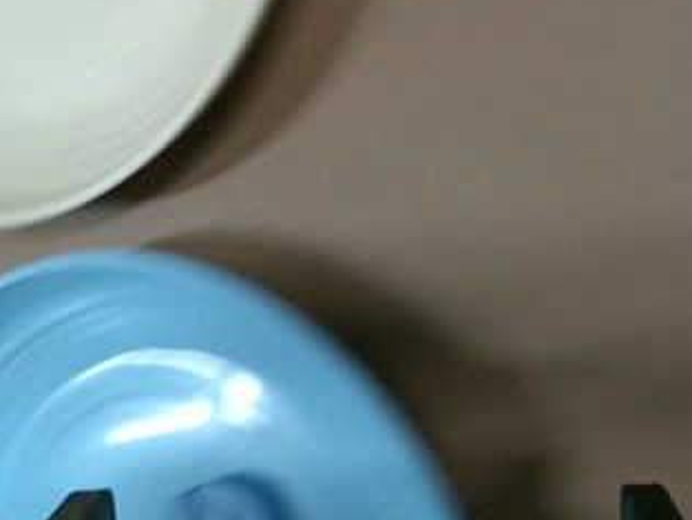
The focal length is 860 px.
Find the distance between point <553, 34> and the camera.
~0.193 m.
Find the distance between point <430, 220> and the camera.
~0.211 m.
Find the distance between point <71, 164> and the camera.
~0.238 m.
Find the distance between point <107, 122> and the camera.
~0.242 m.
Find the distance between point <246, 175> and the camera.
~0.232 m.
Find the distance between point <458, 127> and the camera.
~0.205 m.
